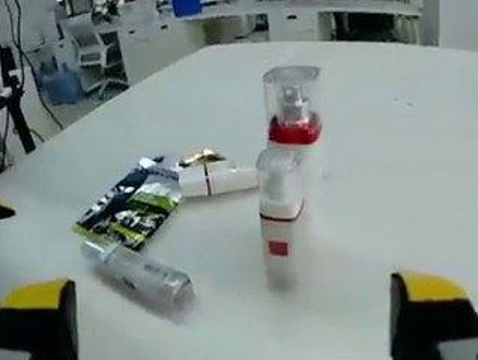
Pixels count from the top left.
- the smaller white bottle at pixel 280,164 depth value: 204 millimeters
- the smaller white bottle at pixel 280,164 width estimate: 28 millimeters
